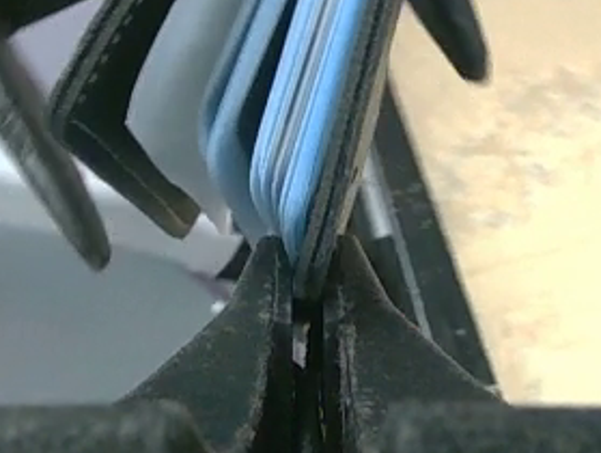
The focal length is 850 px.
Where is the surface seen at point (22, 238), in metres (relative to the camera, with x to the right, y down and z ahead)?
(-0.276, 0.011, 0.849)

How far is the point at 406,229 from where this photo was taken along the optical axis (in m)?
0.62

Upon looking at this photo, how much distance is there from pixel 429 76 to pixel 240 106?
0.56 metres

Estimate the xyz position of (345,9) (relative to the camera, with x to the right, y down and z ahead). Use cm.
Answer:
(0.6, -2.8, 10.7)

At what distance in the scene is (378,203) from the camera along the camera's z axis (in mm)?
645

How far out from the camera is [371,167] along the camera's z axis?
66.5 cm

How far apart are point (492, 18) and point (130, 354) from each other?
39.8 centimetres

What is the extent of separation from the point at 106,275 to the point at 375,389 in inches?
27.50

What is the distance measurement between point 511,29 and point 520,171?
0.426 feet

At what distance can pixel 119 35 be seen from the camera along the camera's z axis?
133 mm

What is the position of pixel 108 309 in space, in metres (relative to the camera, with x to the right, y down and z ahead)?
(-0.164, 0.070, 0.737)

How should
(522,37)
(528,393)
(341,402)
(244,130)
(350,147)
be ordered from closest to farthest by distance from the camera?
(341,402) < (350,147) < (244,130) < (528,393) < (522,37)

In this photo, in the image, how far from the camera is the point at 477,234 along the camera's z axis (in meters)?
0.58

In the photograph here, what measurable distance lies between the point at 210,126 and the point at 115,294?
0.63 m

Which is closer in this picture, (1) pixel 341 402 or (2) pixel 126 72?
(1) pixel 341 402

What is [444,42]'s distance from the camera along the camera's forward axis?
194mm

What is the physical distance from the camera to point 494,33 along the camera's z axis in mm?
653

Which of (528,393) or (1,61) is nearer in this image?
(1,61)

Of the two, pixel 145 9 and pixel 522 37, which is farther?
pixel 522 37

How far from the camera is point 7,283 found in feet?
2.72

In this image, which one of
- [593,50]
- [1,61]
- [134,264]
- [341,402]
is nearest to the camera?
[341,402]

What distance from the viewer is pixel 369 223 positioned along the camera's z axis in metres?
0.64

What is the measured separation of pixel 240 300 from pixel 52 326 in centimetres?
69.3
